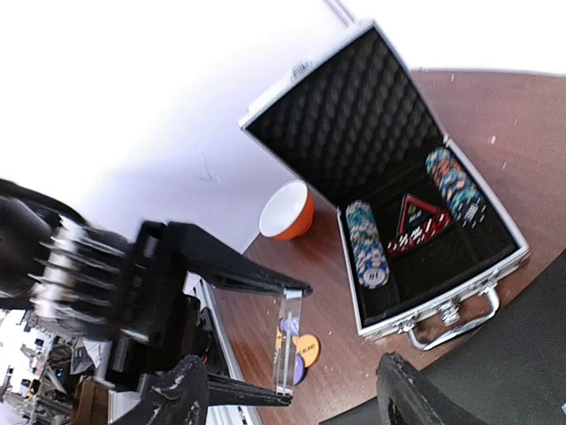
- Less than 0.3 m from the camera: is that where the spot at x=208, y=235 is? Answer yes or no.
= Yes
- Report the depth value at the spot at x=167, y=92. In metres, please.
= 0.557
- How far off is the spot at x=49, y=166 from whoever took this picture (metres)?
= 0.500
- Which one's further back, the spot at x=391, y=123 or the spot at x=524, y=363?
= spot at x=391, y=123
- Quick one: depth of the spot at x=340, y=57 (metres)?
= 0.304
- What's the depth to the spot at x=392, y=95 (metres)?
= 0.345
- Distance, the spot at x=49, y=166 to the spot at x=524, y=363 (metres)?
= 0.822
